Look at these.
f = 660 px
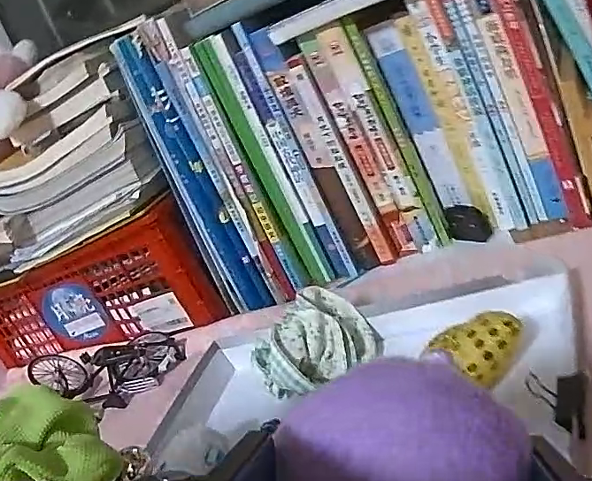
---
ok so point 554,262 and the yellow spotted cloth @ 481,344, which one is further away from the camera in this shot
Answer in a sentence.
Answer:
Point 554,262 lies farther out.
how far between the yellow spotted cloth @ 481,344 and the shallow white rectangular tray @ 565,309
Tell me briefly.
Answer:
Approximately 6.7 cm.
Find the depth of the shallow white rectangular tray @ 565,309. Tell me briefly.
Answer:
39.1 cm.
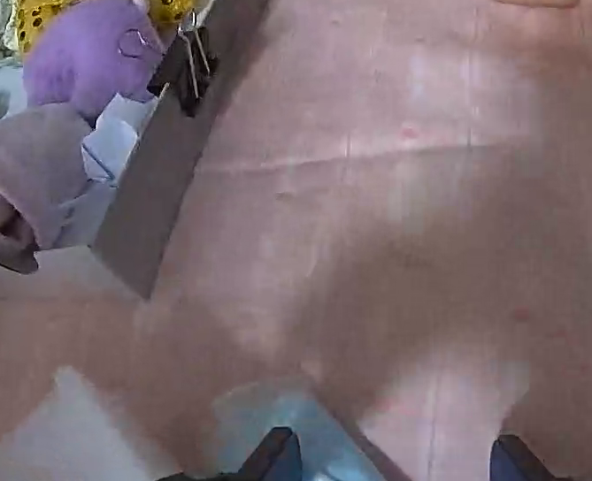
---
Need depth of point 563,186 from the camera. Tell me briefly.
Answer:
Approximately 19.6 cm.
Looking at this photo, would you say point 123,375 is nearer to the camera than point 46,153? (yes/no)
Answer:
yes
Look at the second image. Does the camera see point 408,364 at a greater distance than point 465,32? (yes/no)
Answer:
no
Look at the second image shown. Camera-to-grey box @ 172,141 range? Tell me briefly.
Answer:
25.0 cm, roughly.
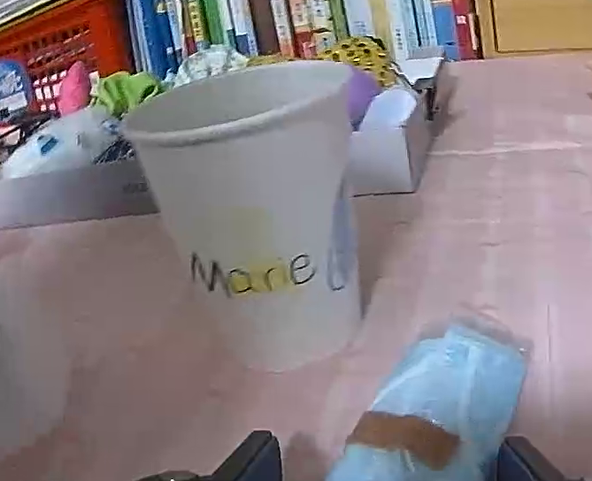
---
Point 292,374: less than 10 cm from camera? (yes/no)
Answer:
no
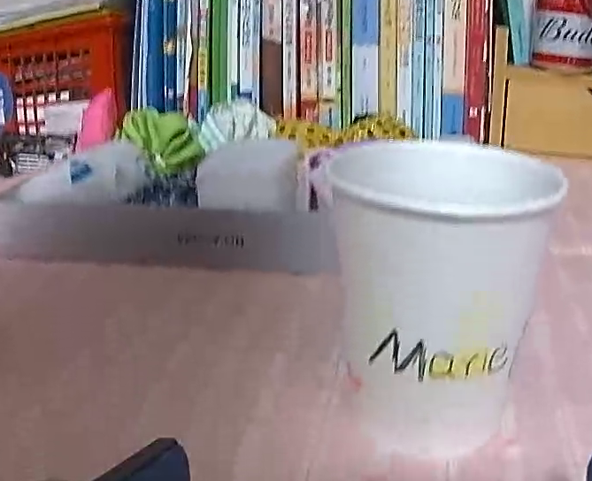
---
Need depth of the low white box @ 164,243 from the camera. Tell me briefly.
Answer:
35.3 cm, roughly.
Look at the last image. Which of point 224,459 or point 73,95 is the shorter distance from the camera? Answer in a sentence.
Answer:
It looks like point 224,459 is nearer.
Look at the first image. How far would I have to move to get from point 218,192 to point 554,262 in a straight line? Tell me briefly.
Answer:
Roughly 30.7 cm.
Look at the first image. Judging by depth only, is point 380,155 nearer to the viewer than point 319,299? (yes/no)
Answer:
no
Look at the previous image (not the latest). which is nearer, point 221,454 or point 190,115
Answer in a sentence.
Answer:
Point 221,454 is closest.
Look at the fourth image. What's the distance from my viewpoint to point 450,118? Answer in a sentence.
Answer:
Its depth is about 65.2 cm.
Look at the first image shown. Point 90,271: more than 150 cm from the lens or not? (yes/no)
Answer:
no
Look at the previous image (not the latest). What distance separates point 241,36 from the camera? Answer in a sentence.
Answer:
The camera is 68.1 cm from point 241,36.
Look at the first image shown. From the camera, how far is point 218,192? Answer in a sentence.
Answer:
I'd estimate 61.3 cm.
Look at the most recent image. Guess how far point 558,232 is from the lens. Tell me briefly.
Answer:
Roughly 40.2 cm from the viewpoint.
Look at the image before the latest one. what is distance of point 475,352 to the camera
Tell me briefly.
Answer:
About 19.1 cm.
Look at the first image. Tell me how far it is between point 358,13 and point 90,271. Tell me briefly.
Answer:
Around 38.0 cm, point to point.
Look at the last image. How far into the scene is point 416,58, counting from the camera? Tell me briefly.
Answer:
Looks like 64.5 cm.
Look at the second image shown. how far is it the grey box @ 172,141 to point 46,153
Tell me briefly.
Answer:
5.6 cm or so.
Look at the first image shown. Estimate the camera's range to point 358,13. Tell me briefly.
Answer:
About 52.7 cm.
